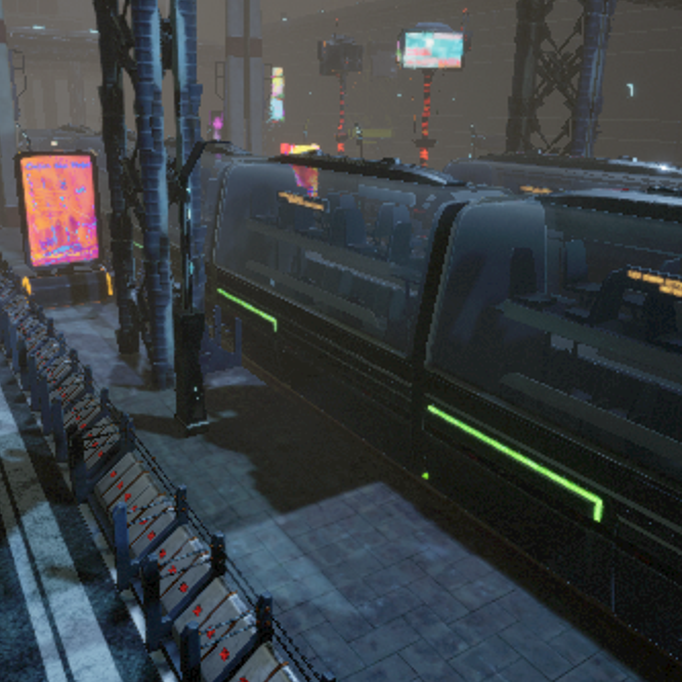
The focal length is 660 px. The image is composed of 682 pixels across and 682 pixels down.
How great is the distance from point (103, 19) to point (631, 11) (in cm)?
2752

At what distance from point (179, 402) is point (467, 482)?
5.74 meters

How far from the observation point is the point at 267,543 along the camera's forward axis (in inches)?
392

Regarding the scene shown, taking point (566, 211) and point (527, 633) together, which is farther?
point (566, 211)

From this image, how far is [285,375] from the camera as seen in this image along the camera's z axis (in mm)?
15480

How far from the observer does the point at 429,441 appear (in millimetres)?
11189

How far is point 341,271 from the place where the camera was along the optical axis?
55.7 ft

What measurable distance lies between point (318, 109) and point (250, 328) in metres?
43.4

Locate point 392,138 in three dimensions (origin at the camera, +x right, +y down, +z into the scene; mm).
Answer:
(3621, -14948, 47297)

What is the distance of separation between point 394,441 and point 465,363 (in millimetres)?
2088

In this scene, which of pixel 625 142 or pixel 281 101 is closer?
pixel 625 142

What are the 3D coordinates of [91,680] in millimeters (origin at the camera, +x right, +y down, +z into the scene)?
(-2850, 3817, 7531)

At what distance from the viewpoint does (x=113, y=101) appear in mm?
14484

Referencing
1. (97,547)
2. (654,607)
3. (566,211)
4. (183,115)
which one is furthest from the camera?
(566,211)

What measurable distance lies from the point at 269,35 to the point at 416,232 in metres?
41.0

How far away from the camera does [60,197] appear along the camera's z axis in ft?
103

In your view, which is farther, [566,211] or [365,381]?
[566,211]

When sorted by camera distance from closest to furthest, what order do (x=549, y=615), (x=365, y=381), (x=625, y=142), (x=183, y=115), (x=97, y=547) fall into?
1. (x=549, y=615)
2. (x=97, y=547)
3. (x=365, y=381)
4. (x=183, y=115)
5. (x=625, y=142)

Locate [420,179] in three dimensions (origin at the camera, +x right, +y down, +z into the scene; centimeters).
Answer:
(140, -294, 1169)

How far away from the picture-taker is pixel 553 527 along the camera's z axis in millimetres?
9331

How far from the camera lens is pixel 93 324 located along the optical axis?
19112 mm

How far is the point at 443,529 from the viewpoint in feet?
34.4

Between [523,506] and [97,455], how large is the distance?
6.96m
